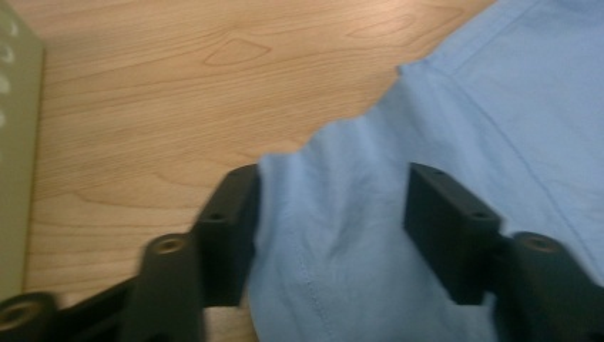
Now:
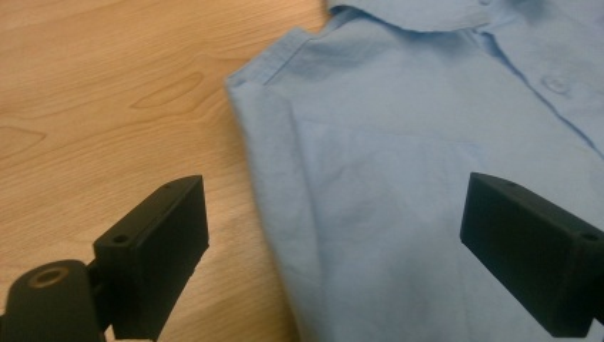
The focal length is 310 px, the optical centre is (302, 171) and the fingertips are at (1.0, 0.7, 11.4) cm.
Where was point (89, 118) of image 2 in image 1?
[308, 40]
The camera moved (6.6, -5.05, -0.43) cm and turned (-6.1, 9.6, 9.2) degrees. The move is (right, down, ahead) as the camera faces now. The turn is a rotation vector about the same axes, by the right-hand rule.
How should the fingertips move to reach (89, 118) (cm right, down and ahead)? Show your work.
In image 1: (308, 40)
Lens distortion: small
Corrected for the turn = (308, 40) rotated by (6.1, -9.6, -9.2) degrees = (229, 2)
Shift in x = 229 - 89 = 140 px
Pixels from centre = 229 - 302 = -73 px
Depth = (focal length * move right - pixels from centre * move ahead) / shift = (310 * 6.6 - (-73) * (-0.43)) / 140 = (2046 - 31.39) / 140 = 2014.61 / 140 = 14.4 cm
Right of the camera = (x - centre x) * depth / focal length = (89 - 302) * 14.4 / 310 = -9.9 cm
Down from the camera = (y - centre y) * depth / focal length = (118 - 171) * 14.4 / 310 = -2.5 cm
Offset = (right, down, depth) - fingertips = (-9.9, -2.5, 14.4) - (1.0, 0.7, 11.4) = (-10.9, -3.2, 3.0) cm
Would the fingertips close on that exact spot? no
